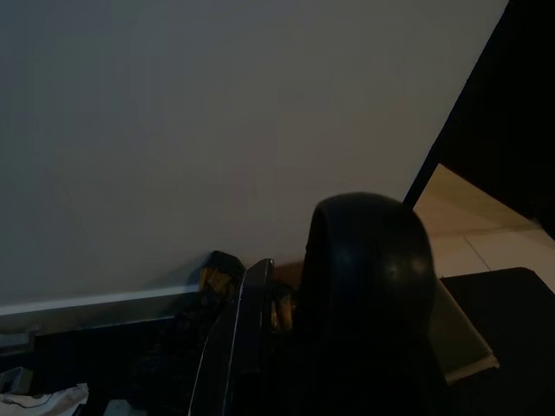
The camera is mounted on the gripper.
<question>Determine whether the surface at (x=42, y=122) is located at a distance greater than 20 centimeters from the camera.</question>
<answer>Yes</answer>
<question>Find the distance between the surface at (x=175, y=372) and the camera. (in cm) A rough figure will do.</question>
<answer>Approx. 50 centimeters</answer>
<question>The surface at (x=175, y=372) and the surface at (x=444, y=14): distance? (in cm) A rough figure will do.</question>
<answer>Approx. 58 centimeters</answer>
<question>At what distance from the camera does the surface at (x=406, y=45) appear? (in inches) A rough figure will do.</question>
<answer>Approx. 16 inches</answer>
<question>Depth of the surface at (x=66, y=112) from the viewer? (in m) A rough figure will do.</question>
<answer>Approx. 0.38 meters</answer>
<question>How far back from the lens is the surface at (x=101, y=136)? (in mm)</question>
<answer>Approx. 406 millimeters</answer>
